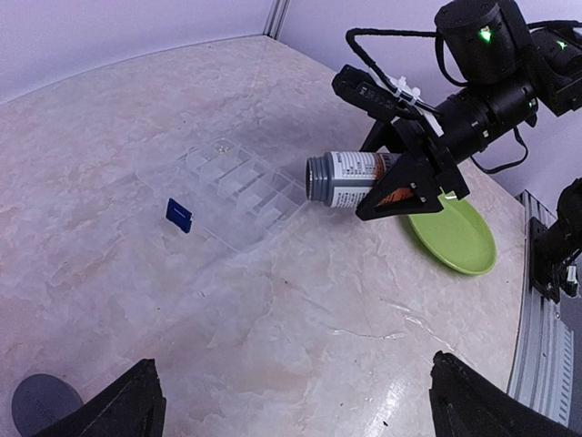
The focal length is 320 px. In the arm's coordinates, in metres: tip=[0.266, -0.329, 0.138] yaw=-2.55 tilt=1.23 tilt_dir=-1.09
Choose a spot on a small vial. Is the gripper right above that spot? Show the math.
Small vial: pixel (340, 177)
Going straight down, the gripper lands at: (239, 422)
Gap right in the image: about 0.063 m
Gap up in the image: about 0.188 m
Image right, in the arm's axes = (cos(yaw), sin(yaw)) = (cos(-2.55), sin(-2.55)) = (-0.830, -0.558)
Image up, in the arm's axes = (-sin(yaw), cos(yaw)) = (0.558, -0.830)
Move = gap right * image right + gap up * image up = 0.063 * (-0.830, -0.558) + 0.188 * (0.558, -0.830) = (0.053, -0.191) m
New position = tip + move = (0.266, -0.329) + (0.053, -0.191) = (0.319, -0.520) m
Length of the move = sqrt(0.053^2 + (-0.191)^2) = 0.198 m
Lined up (within 0.02 m)? 0.198 >= 0.02, so no
